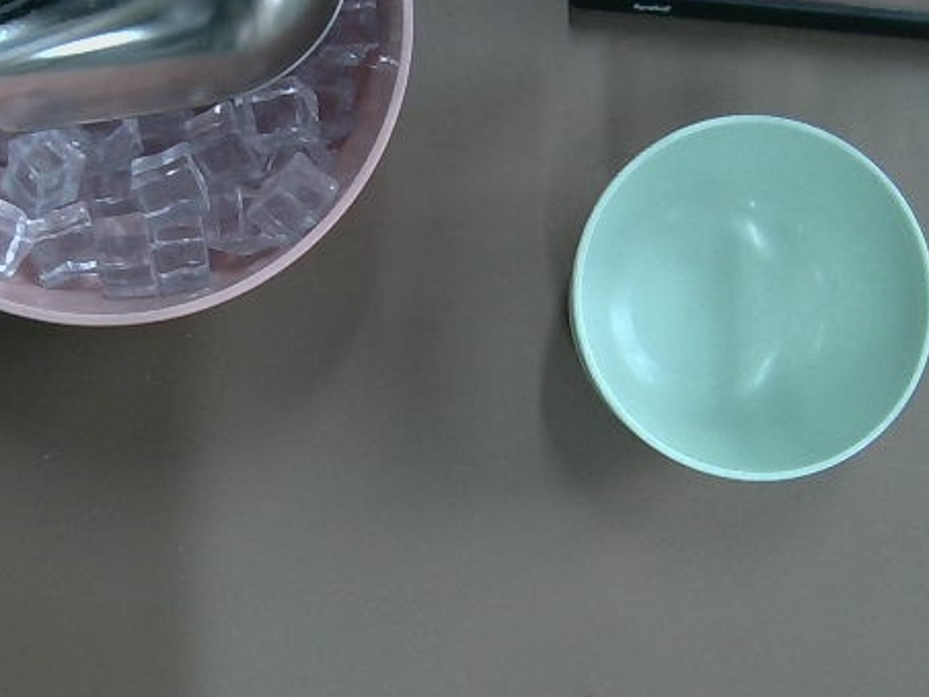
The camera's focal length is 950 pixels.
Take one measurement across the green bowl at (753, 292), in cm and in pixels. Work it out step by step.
Actual size ~ 13.4 cm
Edges: (625, 169), (884, 428)
Apparent size = sqrt((884 - 625)**2 + (428 - 169)**2) = 366 px
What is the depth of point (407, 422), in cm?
39.6
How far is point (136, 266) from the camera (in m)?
0.344
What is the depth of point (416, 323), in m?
0.398
